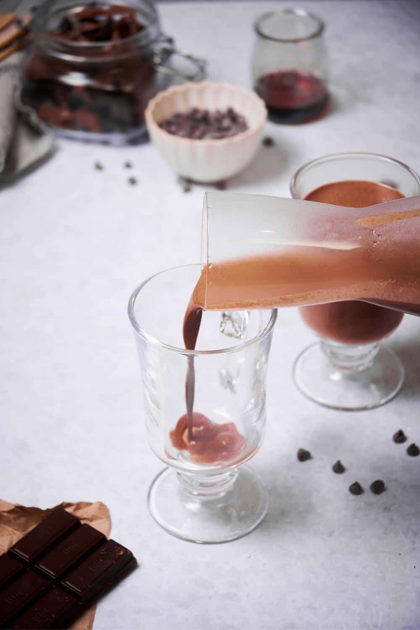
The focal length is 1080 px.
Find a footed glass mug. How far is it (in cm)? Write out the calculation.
Position in the image: (217, 414)
Edges: (185, 266), (217, 540)
Size in pixels = √((217 - 185)² + (540 - 266)²) = 276 px
Real size ≈ 15.3 cm
Depth = focal length · real size / size in pixels = 1080 · 15.3 / 276 = 59.9 cm
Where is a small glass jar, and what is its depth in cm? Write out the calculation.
Position in the image: (290, 65)
Edges: (285, 9), (296, 122)
Size in pixels = √((296 - 285)² + (122 - 9)²) = 114 px
Real size ≈ 9.2 cm
Depth = focal length · real size / size in pixels = 1080 · 9.2 / 114 = 87.2 cm
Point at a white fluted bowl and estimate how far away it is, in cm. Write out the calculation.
Position in the image: (206, 150)
Edges: (146, 124), (261, 135)
Size in pixels = √((261 - 146)² + (135 - 124)²) = 116 px
Real size ≈ 8.6 cm
Depth = focal length · real size / size in pixels = 1080 · 8.6 / 116 = 80.1 cm
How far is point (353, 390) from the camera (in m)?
0.673
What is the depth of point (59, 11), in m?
0.880
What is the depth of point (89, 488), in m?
0.622
